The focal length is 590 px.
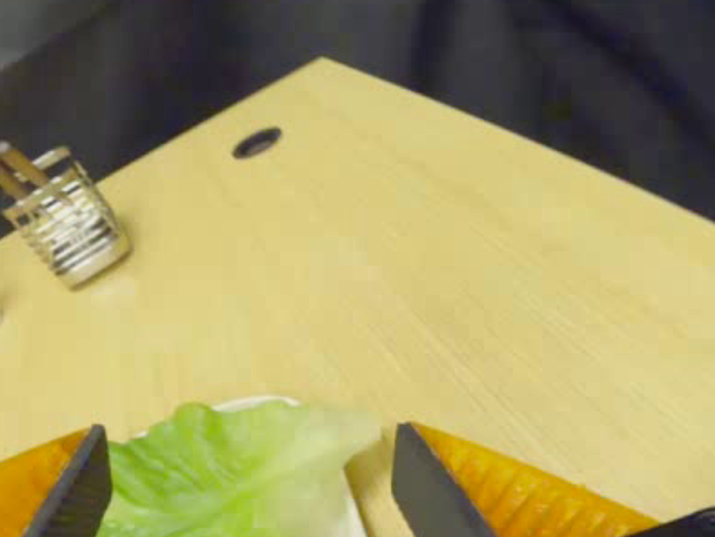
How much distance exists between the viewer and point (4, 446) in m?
0.335

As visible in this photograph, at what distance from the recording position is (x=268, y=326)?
0.362m

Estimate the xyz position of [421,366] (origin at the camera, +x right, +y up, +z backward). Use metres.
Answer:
(0.033, -0.058, -0.294)

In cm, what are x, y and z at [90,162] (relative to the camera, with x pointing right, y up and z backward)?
(-39.5, 17.2, -79.2)

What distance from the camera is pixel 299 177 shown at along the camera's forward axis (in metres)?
0.506

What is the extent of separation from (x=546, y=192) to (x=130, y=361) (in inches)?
12.04

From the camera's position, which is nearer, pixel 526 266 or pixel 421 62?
pixel 526 266

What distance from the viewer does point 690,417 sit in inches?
8.24

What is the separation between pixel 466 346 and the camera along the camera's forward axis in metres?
0.294

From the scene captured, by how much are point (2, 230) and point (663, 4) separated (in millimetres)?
995

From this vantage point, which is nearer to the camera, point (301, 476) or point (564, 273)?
point (301, 476)

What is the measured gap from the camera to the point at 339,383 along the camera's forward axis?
0.305 m

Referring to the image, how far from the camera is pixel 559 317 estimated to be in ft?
0.933

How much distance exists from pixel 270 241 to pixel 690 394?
32.0 cm

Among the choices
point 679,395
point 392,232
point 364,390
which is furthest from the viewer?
point 392,232

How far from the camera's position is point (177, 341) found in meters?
0.380

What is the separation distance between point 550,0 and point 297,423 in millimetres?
802
